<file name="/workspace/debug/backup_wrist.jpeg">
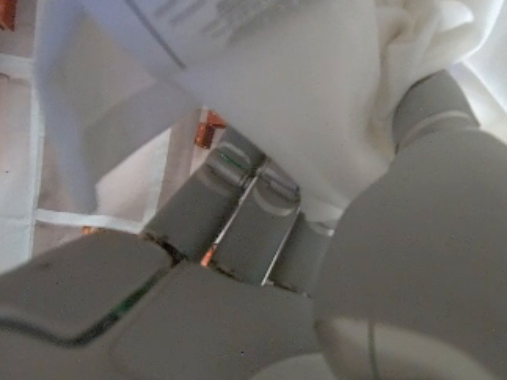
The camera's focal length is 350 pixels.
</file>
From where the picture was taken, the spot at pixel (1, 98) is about 584 millimeters away.
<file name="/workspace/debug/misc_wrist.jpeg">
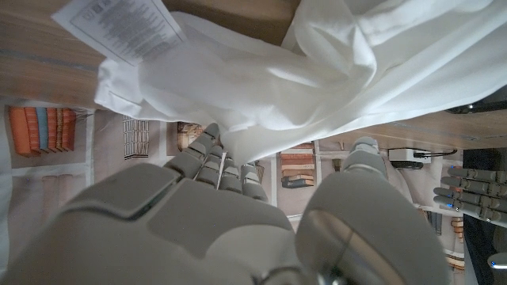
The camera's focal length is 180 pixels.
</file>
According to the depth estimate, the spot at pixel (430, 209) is 750 millimeters from the camera.
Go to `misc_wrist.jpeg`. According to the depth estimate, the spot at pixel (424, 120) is 355 millimeters from the camera.
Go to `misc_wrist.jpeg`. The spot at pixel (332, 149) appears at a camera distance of 655 millimeters.
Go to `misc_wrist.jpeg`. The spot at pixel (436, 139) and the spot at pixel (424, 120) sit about 227 millimeters from each other.
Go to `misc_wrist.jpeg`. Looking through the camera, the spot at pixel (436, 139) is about 501 millimeters away.
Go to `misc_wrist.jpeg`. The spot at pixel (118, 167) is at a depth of 479 millimeters.
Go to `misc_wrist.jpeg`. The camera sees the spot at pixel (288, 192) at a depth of 596 millimeters.
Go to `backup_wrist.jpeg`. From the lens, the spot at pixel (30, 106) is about 580 millimeters away.
